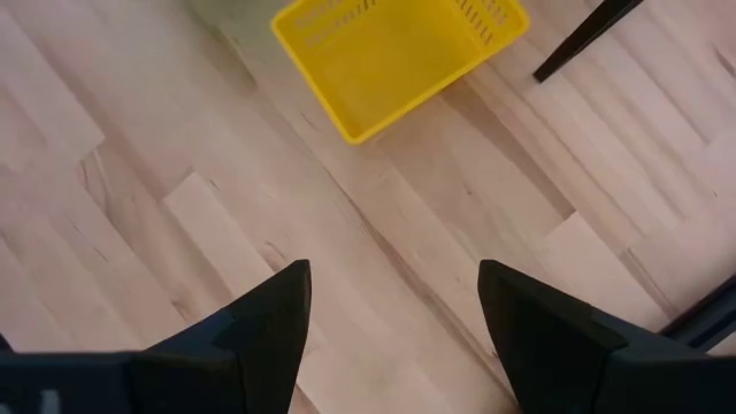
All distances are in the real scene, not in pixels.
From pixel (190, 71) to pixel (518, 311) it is 13.8 inches.
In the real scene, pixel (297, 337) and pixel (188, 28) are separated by 13.7 inches, point to point.
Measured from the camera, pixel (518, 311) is 3.3 inches away.
